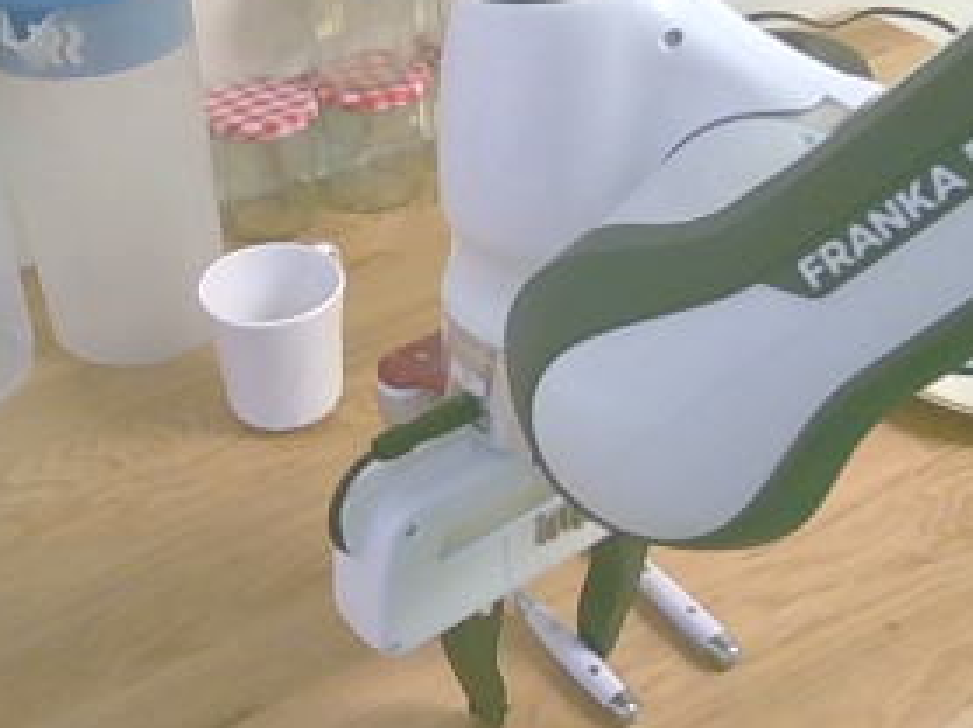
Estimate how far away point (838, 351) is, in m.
0.328
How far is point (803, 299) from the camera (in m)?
0.326
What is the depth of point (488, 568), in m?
0.536
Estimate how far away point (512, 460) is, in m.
0.514
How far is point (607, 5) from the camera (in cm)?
40.9
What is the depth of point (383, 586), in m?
0.501
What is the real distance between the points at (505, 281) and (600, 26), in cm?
9.7
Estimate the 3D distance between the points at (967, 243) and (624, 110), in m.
0.146
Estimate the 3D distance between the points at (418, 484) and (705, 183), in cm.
17.2
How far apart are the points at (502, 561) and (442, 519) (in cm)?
4.8
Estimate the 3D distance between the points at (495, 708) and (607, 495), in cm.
26.0
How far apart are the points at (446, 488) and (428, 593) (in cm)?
4.8
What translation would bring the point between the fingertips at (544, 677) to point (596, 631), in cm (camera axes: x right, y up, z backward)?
2.6, 1.9, -1.2
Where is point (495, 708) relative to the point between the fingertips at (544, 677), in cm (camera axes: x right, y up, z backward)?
-2.3, -0.6, 3.6
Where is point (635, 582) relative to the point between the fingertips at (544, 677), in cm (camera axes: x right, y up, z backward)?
4.1, 4.6, 1.1
